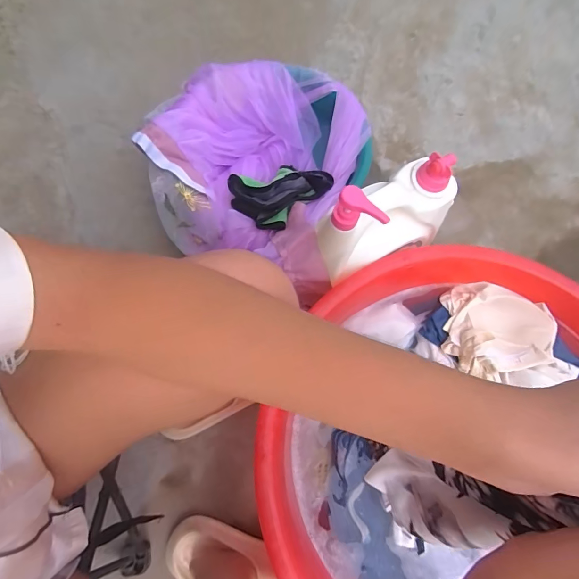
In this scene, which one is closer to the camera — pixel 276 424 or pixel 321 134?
pixel 276 424

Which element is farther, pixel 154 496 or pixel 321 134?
pixel 321 134

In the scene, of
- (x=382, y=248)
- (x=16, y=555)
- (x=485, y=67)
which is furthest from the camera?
(x=485, y=67)

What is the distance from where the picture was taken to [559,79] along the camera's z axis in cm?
90.7

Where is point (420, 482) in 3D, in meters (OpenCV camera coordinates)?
(0.103, 0.152, 0.293)

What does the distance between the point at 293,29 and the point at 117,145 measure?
52.0 centimetres

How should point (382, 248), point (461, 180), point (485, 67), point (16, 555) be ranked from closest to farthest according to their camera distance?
point (16, 555), point (382, 248), point (461, 180), point (485, 67)

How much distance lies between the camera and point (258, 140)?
2.409 feet

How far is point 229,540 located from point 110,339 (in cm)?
51.3

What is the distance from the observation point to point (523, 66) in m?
0.917

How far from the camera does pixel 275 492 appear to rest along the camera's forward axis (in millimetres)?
463

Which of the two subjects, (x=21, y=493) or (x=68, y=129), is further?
(x=68, y=129)

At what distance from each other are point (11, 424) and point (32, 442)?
2.3cm

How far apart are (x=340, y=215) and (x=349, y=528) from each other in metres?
0.434

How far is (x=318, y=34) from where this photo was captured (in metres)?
0.935

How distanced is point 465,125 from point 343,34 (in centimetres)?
38.7

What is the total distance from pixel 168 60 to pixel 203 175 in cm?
50.7

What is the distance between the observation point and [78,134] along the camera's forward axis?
817 millimetres

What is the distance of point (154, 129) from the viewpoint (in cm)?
63.1

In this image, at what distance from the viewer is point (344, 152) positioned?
26.93 inches

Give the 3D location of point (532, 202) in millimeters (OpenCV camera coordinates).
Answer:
(531, -189, 814)

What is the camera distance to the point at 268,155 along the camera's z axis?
2.413ft

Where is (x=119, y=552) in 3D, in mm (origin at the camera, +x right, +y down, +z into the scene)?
(-263, 406, 574)
